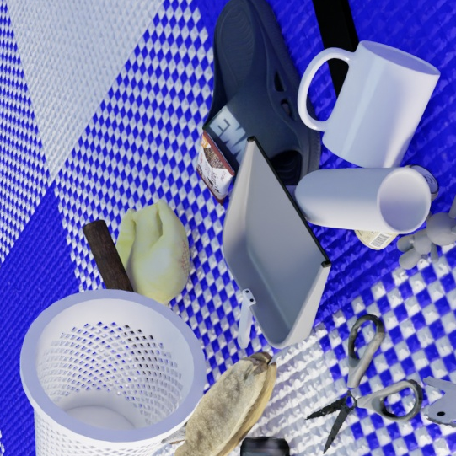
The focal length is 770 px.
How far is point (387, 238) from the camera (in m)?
0.670
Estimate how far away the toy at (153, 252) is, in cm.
101.9
